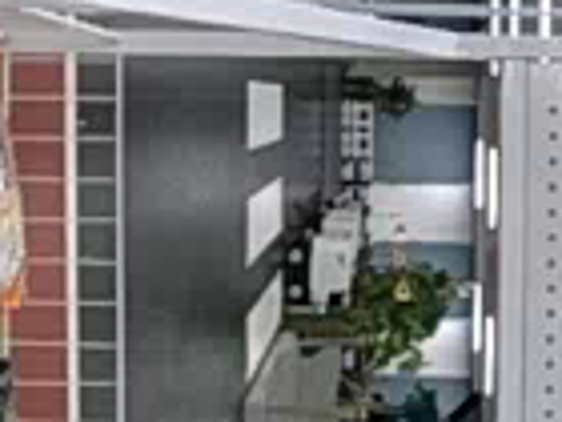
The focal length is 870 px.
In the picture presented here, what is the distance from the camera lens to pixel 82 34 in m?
0.56

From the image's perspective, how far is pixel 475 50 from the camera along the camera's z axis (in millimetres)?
533

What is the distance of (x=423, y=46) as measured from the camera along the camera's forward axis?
19.65 inches

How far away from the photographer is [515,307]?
0.55 metres

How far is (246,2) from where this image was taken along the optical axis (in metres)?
0.38

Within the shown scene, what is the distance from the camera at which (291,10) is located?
40.8 cm
